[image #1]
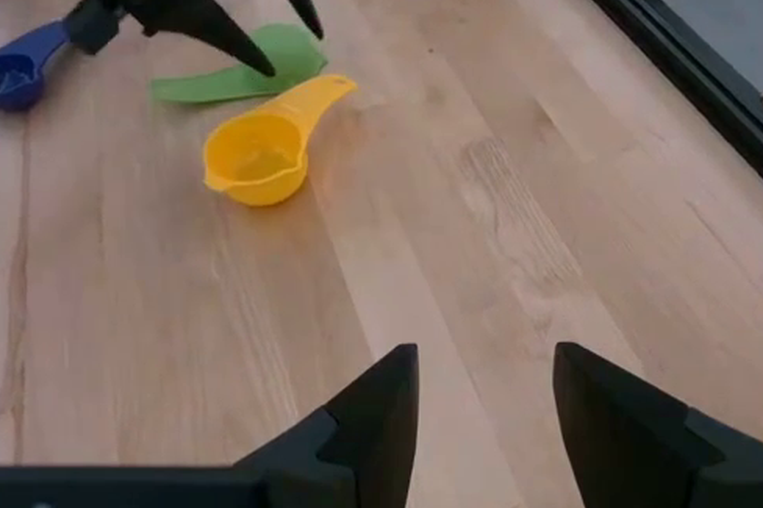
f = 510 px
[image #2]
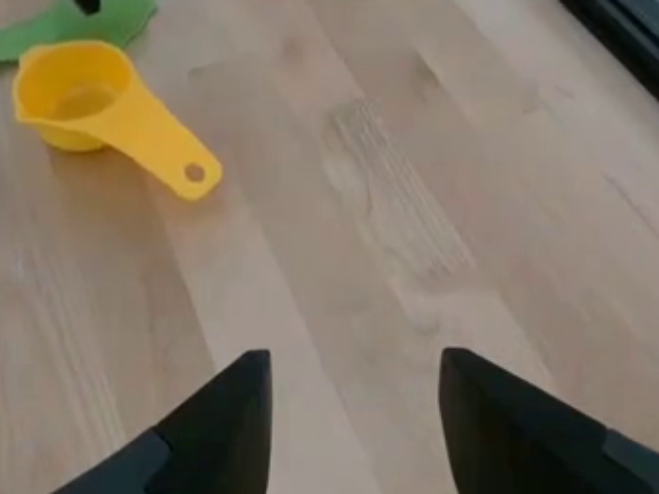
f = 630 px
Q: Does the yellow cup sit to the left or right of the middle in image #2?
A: left
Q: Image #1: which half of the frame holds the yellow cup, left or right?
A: left
